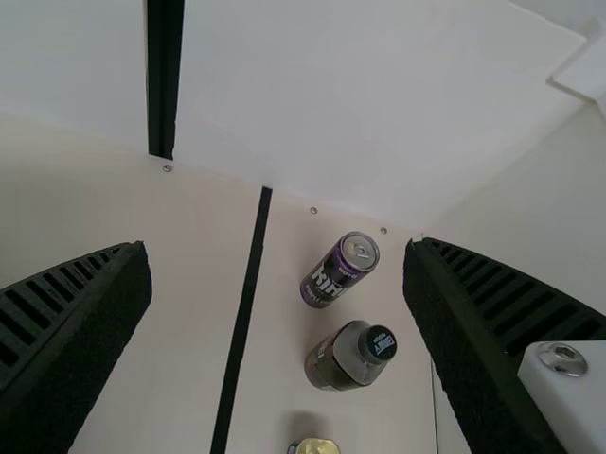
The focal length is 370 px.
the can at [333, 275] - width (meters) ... 0.05
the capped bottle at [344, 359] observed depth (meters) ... 0.42
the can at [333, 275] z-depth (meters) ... 0.49
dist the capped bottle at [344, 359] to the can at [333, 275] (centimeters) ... 11
